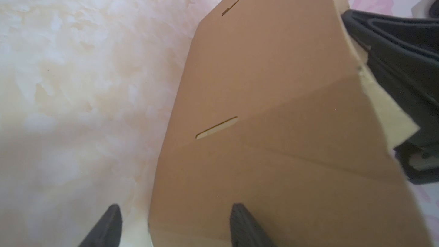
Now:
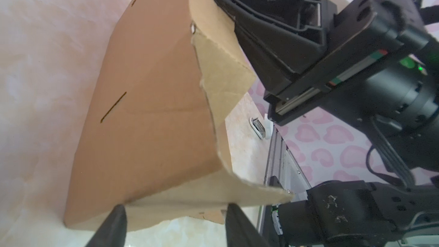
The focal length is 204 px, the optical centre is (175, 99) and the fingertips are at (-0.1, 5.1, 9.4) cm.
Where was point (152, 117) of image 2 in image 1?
[289, 164]
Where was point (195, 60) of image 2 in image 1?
[372, 115]
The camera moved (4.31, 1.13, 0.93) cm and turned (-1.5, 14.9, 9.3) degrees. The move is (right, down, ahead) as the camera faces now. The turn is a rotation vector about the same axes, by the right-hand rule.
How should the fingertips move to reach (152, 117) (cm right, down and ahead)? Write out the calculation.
Match in image 1: (289, 164)
Lens distortion: small
Without the rotation = (289, 164) rotated by (1.5, -14.9, -9.3) degrees = (234, 139)
Parallax in x = 234 - 152 = 82 px
Pixels from centre = 234 - 175 = 59 px
Depth = (focal length * move right - pixels from centre * move ahead) / parallax = (204 * 4.31 - 59 * 0.93) / 82 = (879.24 - 54.87) / 82 = 824.37 / 82 = 10.1 cm
Right of the camera = (x - centre x) * depth / focal length = (152 - 175) * 10.1 / 204 = -1.1 cm
Down from the camera = (y - centre y) * depth / focal length = (117 - 99) * 10.1 / 204 = 0.9 cm
From the fingertips = (right, down, depth) - fingertips = (-1.1, 0.9, 10.1) - (-0.1, 5.1, 9.4) = (-1.0, -4.2, 0.7) cm
If I closed now, would that point be between the fingertips? no
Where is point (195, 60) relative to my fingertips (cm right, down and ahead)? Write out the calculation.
Match in image 1: (372, 115)
Lens distortion: small
Without the rotation = (372, 115) rotated by (1.5, -14.9, -9.3) degrees = (288, 85)
Parallax in x = 288 - 195 = 93 px
Pixels from centre = 288 - 175 = 113 px
Depth = (focal length * move right - pixels from centre * move ahead) / parallax = (204 * 4.31 - 113 * 0.93) / 93 = (879.24 - 105.09) / 93 = 774.15 / 93 = 8.3 cm
Right of the camera = (x - centre x) * depth / focal length = (195 - 175) * 8.3 / 204 = 0.8 cm
Down from the camera = (y - centre y) * depth / focal length = (60 - 99) * 8.3 / 204 = -1.6 cm
From the fingertips = (right, down, depth) - fingertips = (0.8, -1.6, 8.3) - (-0.1, 5.1, 9.4) = (0.9, -6.7, -1.1) cm
If I closed now, would that point be between the fingertips? no
